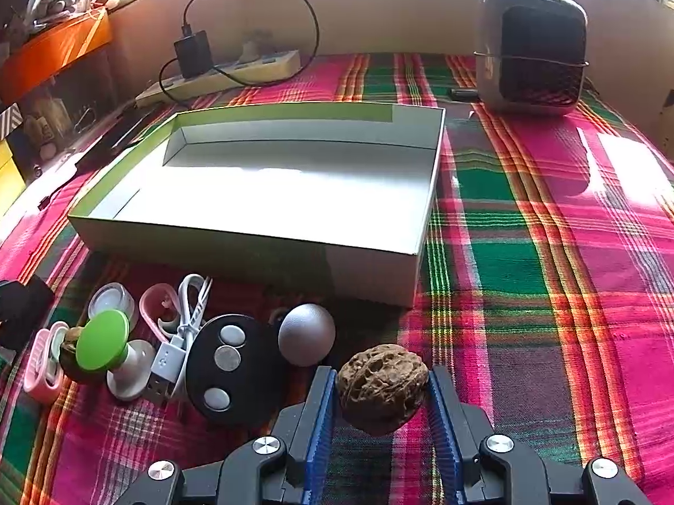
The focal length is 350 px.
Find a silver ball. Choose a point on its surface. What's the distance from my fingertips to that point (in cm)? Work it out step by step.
Where the fingertips would meet: pixel (380, 386), depth: about 12.9 cm
Silver ball: pixel (307, 335), depth: about 13.3 cm
Forward = object depth - fingertip depth = 13.3 - 12.9 = 0.4 cm
Right of the fingertips: about -2.8 cm
Down from the fingertips: about -1.9 cm
Straight-line distance = sqrt(forward^2 + right^2 + down^2) = sqrt(0.4^2 + (-2.8)^2 + (-1.9)^2) = 3.4 cm
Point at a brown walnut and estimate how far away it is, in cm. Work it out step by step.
Position in the image: (384, 392)
Edges: (347, 421), (415, 353)
Apparent span = sqrt((415 - 347)^2 + (421 - 353)^2) = 96 px
Physical span: about 3.1 cm
Distance from the camera = focal length * physical span / apparent span = 350 * 3.1 / 96 = 11.3 cm
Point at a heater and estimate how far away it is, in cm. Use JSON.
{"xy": [533, 53], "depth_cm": 24.7}
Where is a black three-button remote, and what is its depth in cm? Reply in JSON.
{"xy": [226, 369], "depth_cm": 12.3}
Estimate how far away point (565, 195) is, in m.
0.219
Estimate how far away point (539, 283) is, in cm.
17.0
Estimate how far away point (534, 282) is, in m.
0.170
